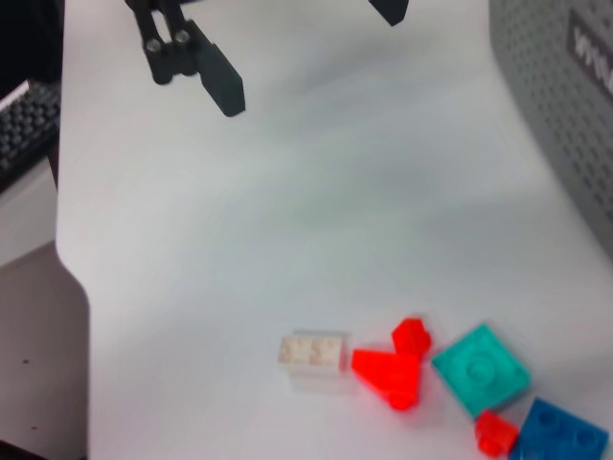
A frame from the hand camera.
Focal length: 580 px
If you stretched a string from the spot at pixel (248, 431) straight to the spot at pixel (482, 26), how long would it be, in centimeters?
~30.0cm.
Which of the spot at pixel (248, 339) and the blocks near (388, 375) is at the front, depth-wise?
The blocks near (388, 375).
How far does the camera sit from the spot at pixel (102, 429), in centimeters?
~30.2cm.
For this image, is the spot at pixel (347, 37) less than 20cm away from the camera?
No.
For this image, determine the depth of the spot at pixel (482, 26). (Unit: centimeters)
~39.6cm.
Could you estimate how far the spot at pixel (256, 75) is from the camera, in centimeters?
~43.0cm.
